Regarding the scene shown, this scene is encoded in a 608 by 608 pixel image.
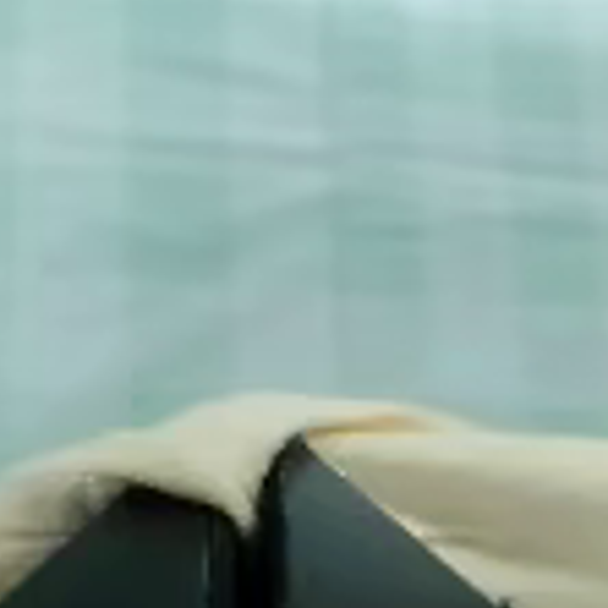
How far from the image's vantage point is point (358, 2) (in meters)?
0.517

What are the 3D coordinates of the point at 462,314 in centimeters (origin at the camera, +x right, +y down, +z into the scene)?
(6.0, 0.4, 49.7)

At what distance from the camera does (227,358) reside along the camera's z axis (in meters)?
0.457

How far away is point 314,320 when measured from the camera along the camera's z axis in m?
0.473

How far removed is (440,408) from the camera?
48.4cm

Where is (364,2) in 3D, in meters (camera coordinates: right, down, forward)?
(0.024, -0.119, 0.518)

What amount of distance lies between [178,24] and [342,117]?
0.071 metres

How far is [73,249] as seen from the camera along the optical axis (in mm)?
447

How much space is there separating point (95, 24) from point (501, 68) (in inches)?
6.63

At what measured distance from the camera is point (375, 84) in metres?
0.510

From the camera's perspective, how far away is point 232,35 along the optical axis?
0.492 m

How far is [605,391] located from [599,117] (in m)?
0.117

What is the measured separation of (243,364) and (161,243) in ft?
0.167

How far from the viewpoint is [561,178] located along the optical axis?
1.748 feet

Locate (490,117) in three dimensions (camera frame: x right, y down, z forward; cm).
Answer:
(7.4, -7.5, 52.7)

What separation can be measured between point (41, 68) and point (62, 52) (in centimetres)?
1.1

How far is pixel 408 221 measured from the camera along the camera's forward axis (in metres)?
0.500

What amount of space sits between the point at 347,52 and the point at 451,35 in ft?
0.160
